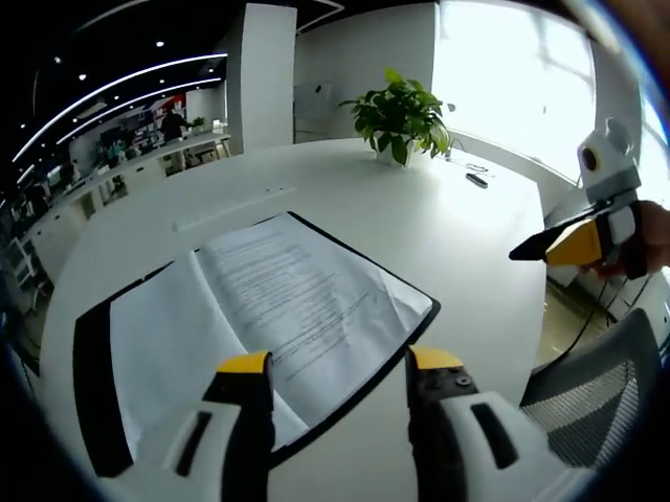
What is the distance between the camera and the spot at pixel [321, 93]? A rough figure will do. The distance from the camera to the spot at pixel [321, 93] is 2642 mm.
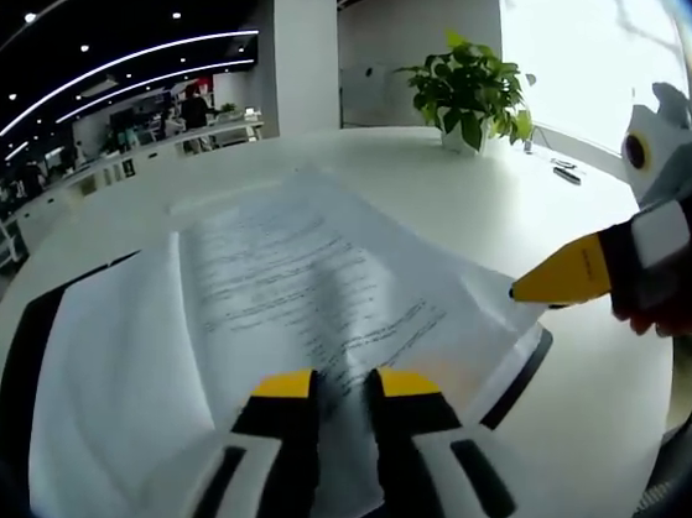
What is the distance between the camera and the spot at pixel [315, 100]? A rough figure will do. The distance from the camera to the spot at pixel [315, 100] is 2483 mm.
